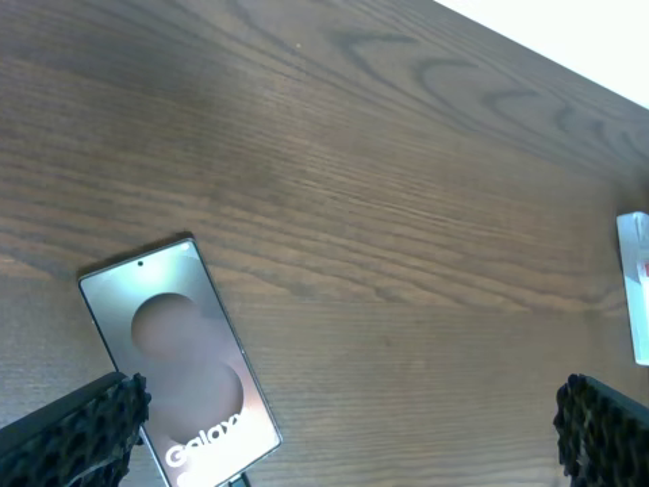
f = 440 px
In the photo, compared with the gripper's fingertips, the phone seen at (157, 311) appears higher.
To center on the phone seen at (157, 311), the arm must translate left.
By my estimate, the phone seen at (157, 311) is 0.29m from the camera.
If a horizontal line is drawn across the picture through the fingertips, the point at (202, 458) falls below it.
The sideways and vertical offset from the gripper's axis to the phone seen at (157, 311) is 0.13m to the left and 0.10m down.
